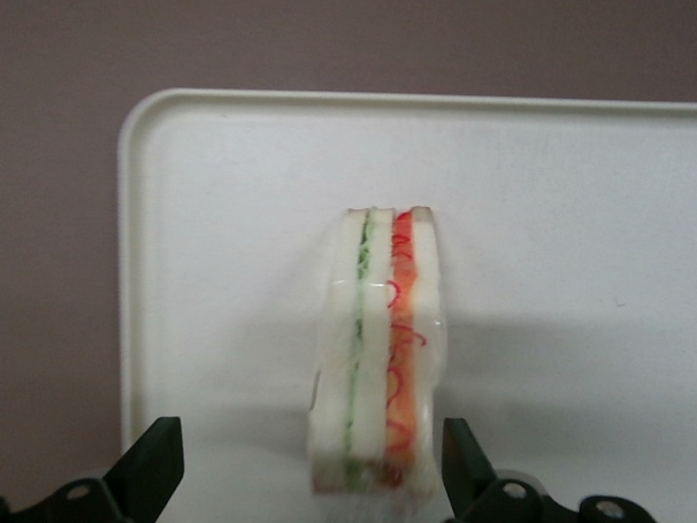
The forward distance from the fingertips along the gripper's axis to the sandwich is 0.8 inches.
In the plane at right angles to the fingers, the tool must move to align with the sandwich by 0.9 inches right and 0.7 inches up.
